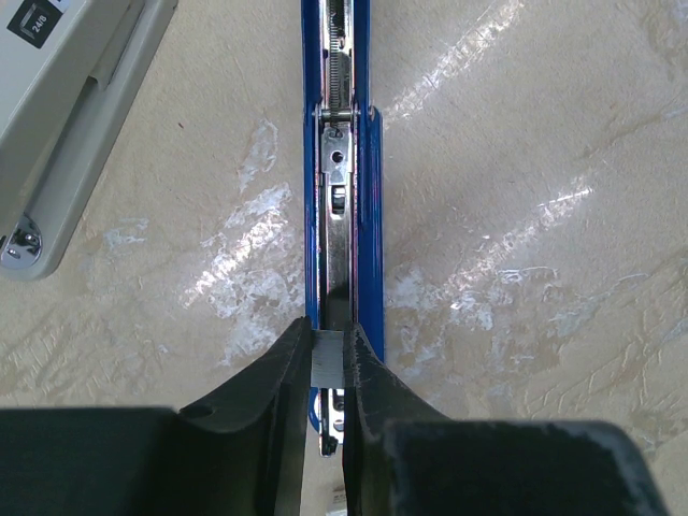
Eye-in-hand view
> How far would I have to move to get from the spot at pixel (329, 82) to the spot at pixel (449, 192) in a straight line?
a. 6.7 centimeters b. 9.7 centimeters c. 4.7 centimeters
a. 6.7 centimeters
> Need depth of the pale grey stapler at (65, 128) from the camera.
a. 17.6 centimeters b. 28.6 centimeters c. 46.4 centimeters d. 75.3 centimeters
a. 17.6 centimeters
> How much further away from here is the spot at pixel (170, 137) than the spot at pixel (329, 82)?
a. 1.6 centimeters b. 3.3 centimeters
b. 3.3 centimeters
